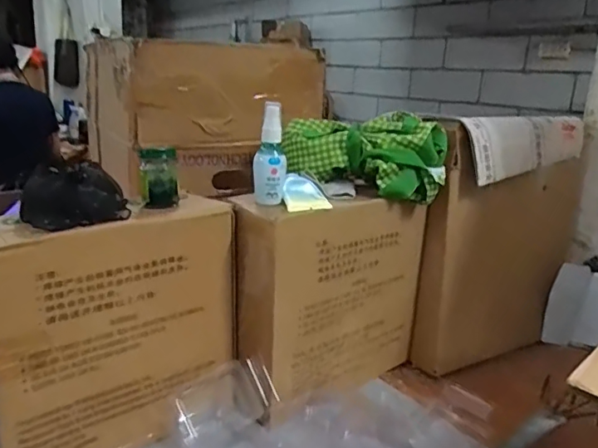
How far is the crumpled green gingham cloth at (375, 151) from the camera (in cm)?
73.7
